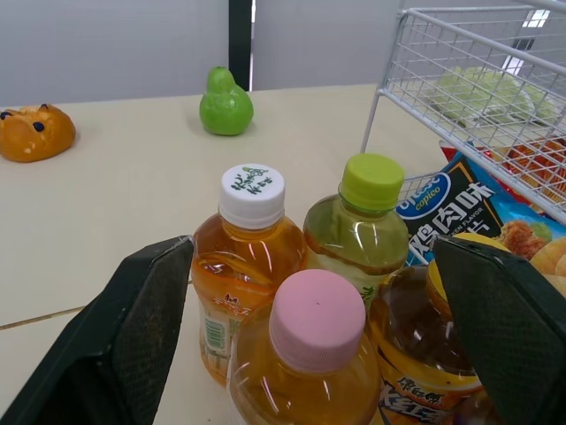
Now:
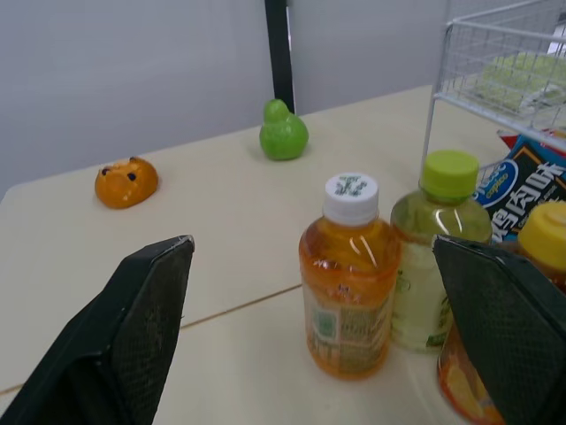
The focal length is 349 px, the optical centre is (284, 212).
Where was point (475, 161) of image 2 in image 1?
[401, 172]
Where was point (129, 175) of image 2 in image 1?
[36, 125]
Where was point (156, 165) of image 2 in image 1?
[73, 117]
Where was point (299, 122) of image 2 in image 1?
[244, 97]
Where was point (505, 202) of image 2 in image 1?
[432, 217]
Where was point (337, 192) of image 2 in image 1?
[234, 186]
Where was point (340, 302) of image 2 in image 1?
[228, 313]
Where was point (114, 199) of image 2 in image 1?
[13, 150]
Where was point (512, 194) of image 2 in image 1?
[440, 210]
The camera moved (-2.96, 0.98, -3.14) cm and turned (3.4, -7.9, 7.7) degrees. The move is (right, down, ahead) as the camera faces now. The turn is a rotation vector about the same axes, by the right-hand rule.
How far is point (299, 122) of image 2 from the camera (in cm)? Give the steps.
Same point in image 1: (244, 97)
Lens distortion: small
Corrected for the turn = (244, 97) rotated by (-3.4, 7.9, -7.7) degrees = (279, 123)
Parallax in x = 279 − 299 = -20 px
Pixels from centre = 279 − 284 = -5 px
Depth = (focal length × move right − pixels from centre × move ahead) / parallax = (349 × (-2.96) − (-5) × (-3.14)) / (-20) = (-1033.04 − 15.7) / (-20) = -1048.74 / (-20) = 52.4 cm
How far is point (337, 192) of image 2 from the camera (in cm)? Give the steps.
Same point in image 1: (234, 186)
Lens distortion: small
Corrected for the turn = (234, 186) rotated by (-3.4, 7.9, -7.7) degrees = (281, 211)
Parallax in x = 281 − 337 = -56 px
Pixels from centre = 281 − 284 = -3 px
Depth = (focal length × move right − pixels from centre × move ahead) / parallax = (349 × (-2.96) − (-3) × (-3.14)) / (-56) = (-1033.04 − 9.42) / (-56) = -1042.46 / (-56) = 18.6 cm
